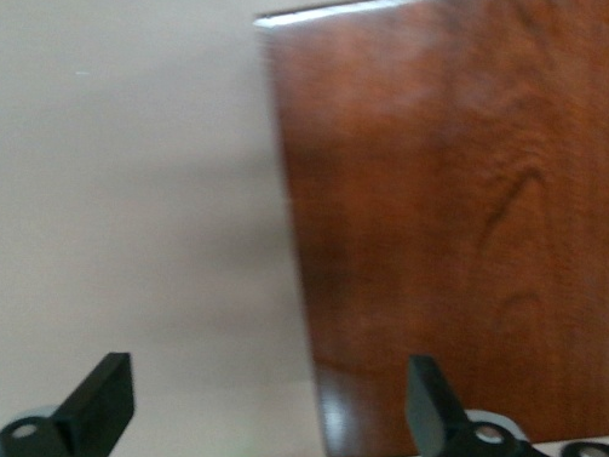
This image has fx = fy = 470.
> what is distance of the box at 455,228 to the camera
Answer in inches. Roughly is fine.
12
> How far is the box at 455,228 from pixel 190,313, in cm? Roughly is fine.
36
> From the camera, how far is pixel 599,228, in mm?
318
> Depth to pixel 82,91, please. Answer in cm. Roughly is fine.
47
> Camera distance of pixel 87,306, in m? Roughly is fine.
0.56
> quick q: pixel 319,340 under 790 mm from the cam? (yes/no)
Yes.
